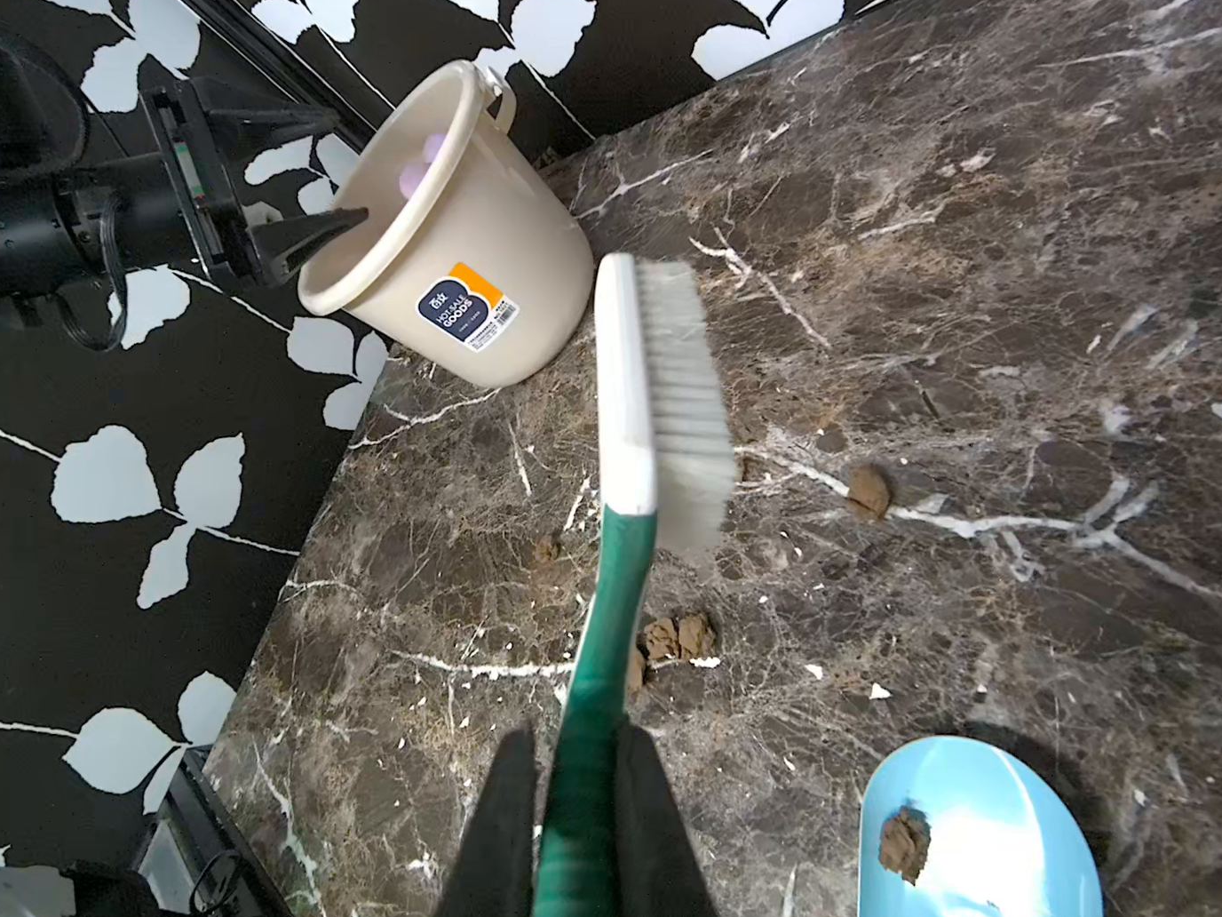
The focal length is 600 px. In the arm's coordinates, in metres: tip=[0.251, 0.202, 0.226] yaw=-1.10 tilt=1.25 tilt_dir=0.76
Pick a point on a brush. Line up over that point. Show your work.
Brush: at (670, 468)
Where the gripper would land: (573, 751)
Error right in the picture ≈ 0.018 m
Error up in the picture ≈ 0.047 m
Picture right, in the arm's axes = (cos(yaw), sin(yaw)) = (cos(-1.10), sin(-1.10)) = (0.454, -0.891)
Picture up, in the arm's axes = (-sin(yaw), cos(yaw)) = (0.891, 0.454)
Move = error right * picture right + error up * picture up = 0.018 * (0.454, -0.891) + 0.047 * (0.891, 0.454) = (0.050, 0.005) m
Goal = tip + move = (0.251, 0.202) + (0.050, 0.005) = (0.301, 0.207) m
Length of the move = sqrt(0.050^2 + 0.005^2) = 0.050 m
Lined up before the move (within 0.02 m)? 0.050 >= 0.02, so no
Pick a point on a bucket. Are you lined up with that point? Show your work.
Bucket: at (463, 268)
Where the gripper would land: (573, 751)
Error right in the picture ≈ -0.172 m
Error up in the picture ≈ 0.325 m
Picture right, in the arm's axes = (cos(yaw), sin(yaw)) = (cos(-1.10), sin(-1.10)) = (0.454, -0.891)
Picture up, in the arm's axes = (-sin(yaw), cos(yaw)) = (0.891, 0.454)
Move = error right * picture right + error up * picture up = -0.172 * (0.454, -0.891) + 0.325 * (0.891, 0.454) = (0.211, 0.301) m
Goal = tip + move = (0.251, 0.202) + (0.211, 0.301) = (0.462, 0.503) m
Length of the move = sqrt(0.211^2 + 0.301^2) = 0.368 m
Lined up (within 0.02 m)? 0.368 >= 0.02, so no
